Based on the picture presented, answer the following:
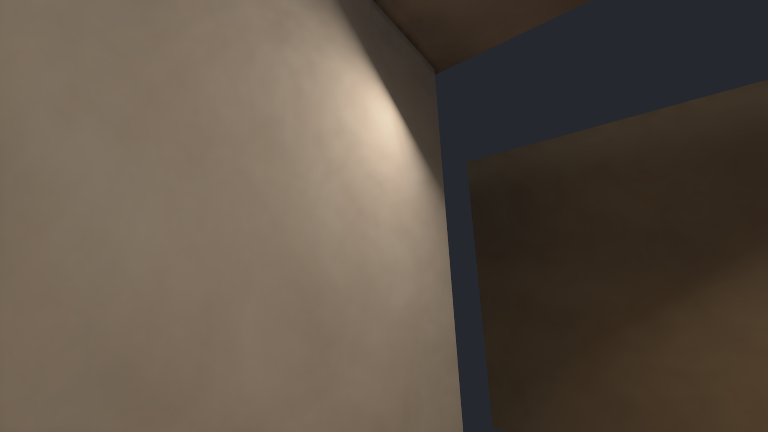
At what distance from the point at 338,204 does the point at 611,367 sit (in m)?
2.863

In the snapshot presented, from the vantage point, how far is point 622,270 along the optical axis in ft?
8.578

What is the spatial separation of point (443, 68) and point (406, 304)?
145.8cm

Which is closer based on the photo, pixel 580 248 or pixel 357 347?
pixel 357 347

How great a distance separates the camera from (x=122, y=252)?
0.559 metres

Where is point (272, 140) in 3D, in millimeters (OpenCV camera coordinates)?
(-312, -211, 860)

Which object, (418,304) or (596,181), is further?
(596,181)

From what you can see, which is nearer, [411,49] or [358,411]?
[358,411]

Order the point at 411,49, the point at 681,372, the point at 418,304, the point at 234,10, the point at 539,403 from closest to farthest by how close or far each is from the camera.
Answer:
the point at 234,10 < the point at 418,304 < the point at 411,49 < the point at 681,372 < the point at 539,403

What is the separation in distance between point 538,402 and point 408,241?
254.7 centimetres

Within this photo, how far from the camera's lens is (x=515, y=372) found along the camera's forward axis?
2981 millimetres

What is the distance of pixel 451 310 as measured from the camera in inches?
61.87

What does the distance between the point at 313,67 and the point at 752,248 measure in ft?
10.435

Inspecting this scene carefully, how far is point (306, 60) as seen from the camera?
3.342 ft

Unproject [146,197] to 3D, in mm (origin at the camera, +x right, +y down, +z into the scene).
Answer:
(-465, -36, 602)

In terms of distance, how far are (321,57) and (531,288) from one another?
112.10 inches

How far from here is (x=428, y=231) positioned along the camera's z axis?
4.951ft

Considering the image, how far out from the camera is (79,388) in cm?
48.9

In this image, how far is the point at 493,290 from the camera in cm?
322.6

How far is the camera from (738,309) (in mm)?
2191

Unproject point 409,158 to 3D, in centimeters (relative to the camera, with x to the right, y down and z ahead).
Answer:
(12.2, -27.5, 147.3)

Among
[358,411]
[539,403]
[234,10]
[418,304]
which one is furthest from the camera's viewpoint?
[539,403]

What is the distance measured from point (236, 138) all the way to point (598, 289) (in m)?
3.073
